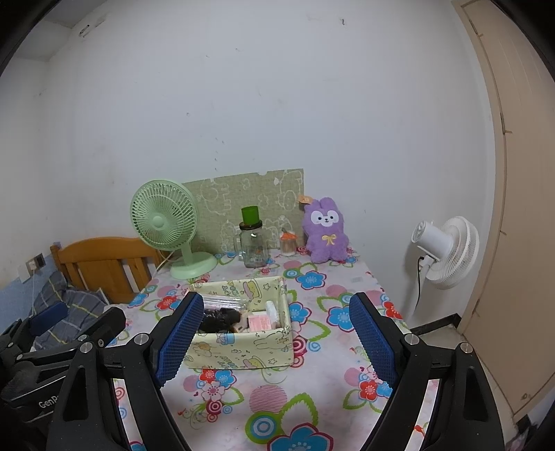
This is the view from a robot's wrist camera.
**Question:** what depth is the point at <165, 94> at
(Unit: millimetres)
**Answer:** The camera is 584 mm from the point at <165, 94>.

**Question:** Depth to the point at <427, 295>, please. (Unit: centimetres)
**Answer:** Its depth is about 91.0 cm.

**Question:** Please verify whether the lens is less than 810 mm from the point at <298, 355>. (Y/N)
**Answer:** Y

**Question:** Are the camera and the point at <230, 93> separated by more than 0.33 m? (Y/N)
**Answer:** Y

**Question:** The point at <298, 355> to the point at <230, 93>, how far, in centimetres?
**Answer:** My estimate is 77.8 cm.

